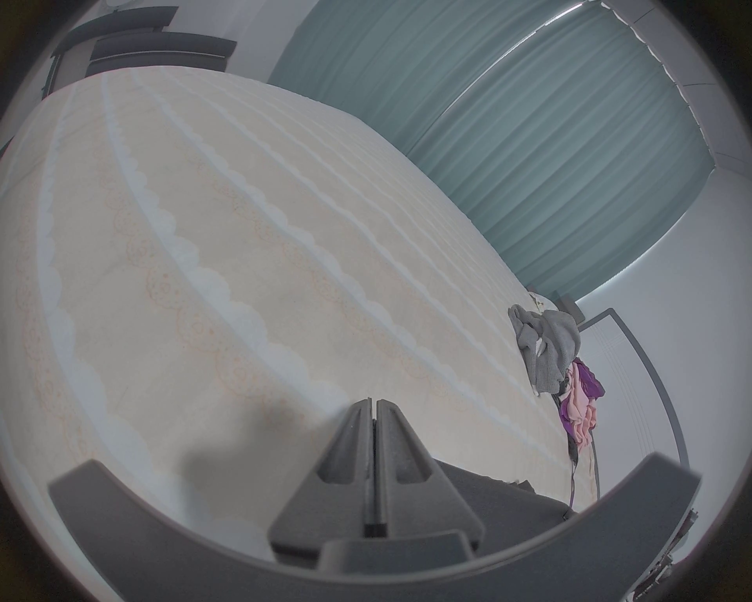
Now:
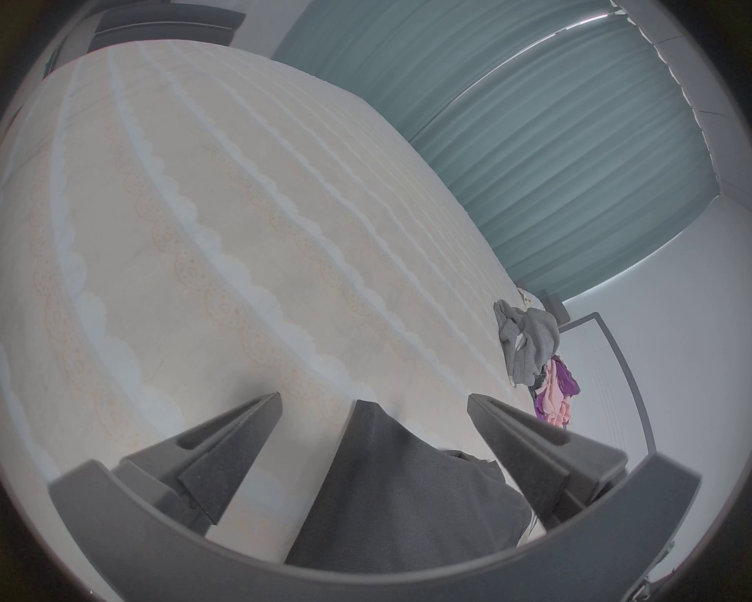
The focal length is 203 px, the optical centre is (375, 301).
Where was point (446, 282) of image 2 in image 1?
[457, 290]
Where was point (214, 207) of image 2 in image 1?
[195, 219]
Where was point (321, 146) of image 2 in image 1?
[314, 158]
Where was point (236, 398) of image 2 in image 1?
[210, 435]
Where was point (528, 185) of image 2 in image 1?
[528, 186]
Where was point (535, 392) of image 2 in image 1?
[559, 398]
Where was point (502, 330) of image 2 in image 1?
[520, 337]
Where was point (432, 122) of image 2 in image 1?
[427, 133]
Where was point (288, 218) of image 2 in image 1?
[277, 227]
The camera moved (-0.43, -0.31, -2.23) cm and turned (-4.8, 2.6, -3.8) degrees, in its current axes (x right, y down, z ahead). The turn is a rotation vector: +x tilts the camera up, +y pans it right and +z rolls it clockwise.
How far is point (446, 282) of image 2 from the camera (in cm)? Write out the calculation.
Same point in image 1: (457, 290)
Lens distortion: small
Corrected for the turn = (457, 290) rotated by (4.8, -2.6, 3.8) degrees = (448, 278)
Disparity in y = 278 − 282 = -4 px, too small to triangulate
Estimated depth ≈ 30.4 cm
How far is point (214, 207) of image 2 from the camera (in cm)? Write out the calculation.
Same point in image 1: (195, 219)
Lens distortion: too large to triangulate
Estimated depth ≈ 10.9 cm
